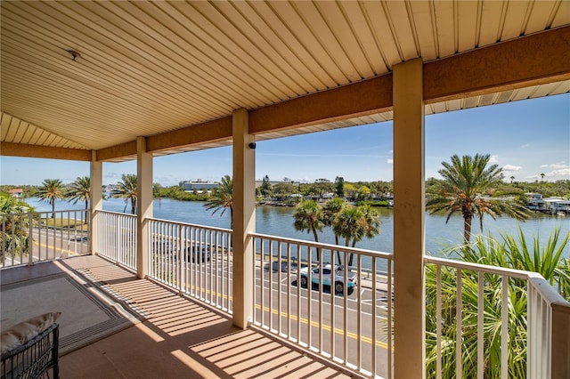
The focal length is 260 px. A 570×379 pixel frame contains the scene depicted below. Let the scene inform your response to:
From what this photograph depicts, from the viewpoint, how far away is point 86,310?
317 cm

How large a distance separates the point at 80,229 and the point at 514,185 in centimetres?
1134

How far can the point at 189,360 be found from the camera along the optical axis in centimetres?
232

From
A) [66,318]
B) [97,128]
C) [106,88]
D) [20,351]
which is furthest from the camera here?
[97,128]

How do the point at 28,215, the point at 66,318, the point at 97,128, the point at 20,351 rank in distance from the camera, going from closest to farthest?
the point at 20,351
the point at 66,318
the point at 97,128
the point at 28,215

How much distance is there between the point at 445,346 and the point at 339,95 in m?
2.22

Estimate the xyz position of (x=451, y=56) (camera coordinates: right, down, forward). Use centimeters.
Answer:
(112, -90, 175)

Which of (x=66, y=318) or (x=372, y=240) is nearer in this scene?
(x=66, y=318)

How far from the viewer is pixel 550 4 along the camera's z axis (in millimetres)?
1272

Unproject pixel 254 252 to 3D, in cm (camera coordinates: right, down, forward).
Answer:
(-36, 73, 301)

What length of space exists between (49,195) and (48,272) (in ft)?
64.0

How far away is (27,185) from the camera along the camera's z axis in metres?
9.21

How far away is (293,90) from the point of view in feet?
7.80

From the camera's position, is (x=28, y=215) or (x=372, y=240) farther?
(x=372, y=240)

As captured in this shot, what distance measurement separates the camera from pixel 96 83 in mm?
2334

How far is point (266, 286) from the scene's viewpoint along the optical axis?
13219 millimetres

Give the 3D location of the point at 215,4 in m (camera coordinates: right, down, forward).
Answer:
(-0.35, -0.94, 1.32)

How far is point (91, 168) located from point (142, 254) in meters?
2.83

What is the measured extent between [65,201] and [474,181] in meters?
26.5

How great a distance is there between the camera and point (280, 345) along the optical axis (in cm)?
260

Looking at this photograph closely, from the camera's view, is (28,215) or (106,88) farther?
(28,215)

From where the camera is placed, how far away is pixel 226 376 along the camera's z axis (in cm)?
214

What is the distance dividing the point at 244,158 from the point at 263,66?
3.82 ft
